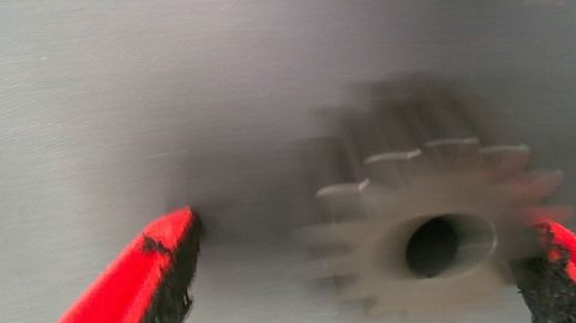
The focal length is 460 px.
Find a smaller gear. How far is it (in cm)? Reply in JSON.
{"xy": [433, 222], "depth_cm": 7.8}
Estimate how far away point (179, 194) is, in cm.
9.4
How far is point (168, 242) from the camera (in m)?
0.074
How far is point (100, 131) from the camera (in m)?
0.086
